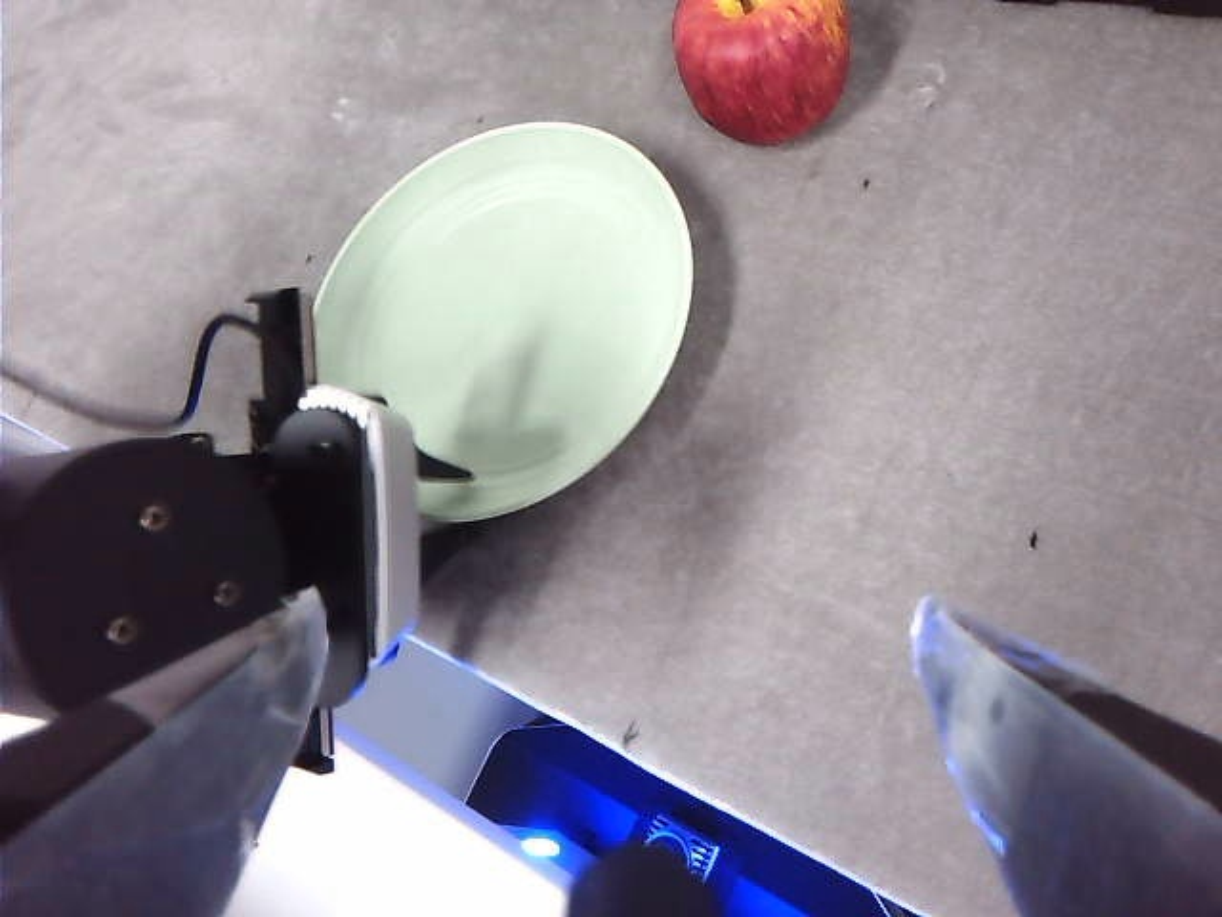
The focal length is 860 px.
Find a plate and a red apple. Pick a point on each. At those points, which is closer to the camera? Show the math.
Plate: at (516, 287), depth: about 42.2 cm
Red apple: at (760, 62), depth: about 33.9 cm
Depths: 33.9 < 42.2
Closer to the camera: red apple
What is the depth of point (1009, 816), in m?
0.11
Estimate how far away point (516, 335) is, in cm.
41.3
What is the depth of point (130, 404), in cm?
49.6
